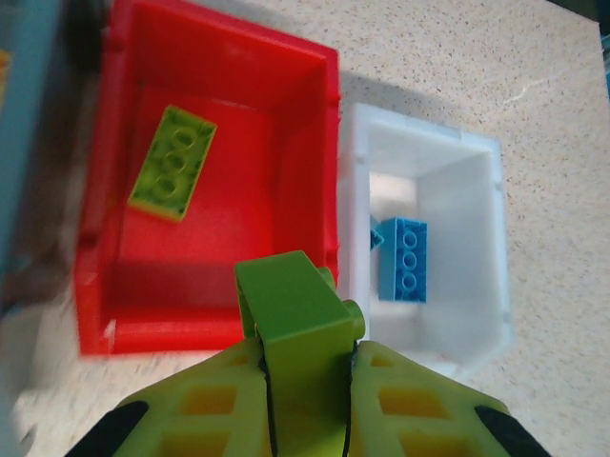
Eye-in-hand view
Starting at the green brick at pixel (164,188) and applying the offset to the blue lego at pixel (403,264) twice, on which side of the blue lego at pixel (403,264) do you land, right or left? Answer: right
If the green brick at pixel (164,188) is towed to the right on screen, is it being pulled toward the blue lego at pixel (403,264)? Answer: yes
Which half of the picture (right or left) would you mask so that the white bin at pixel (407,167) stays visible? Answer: left
